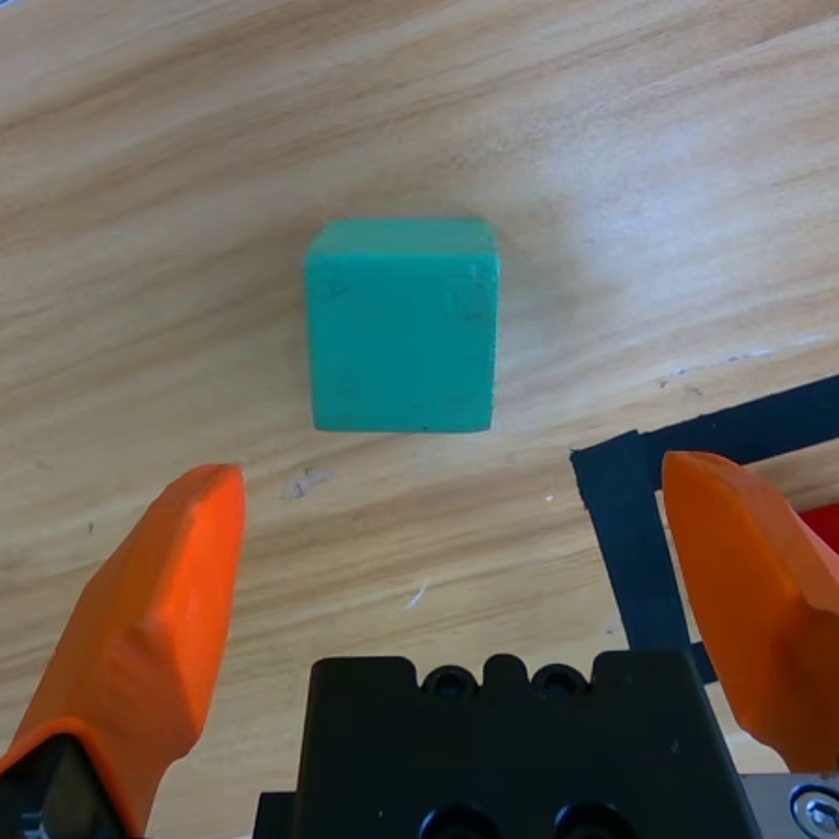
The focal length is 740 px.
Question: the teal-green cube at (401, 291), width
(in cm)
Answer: around 3.9 cm

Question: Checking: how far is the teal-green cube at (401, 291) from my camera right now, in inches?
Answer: around 5.9 in

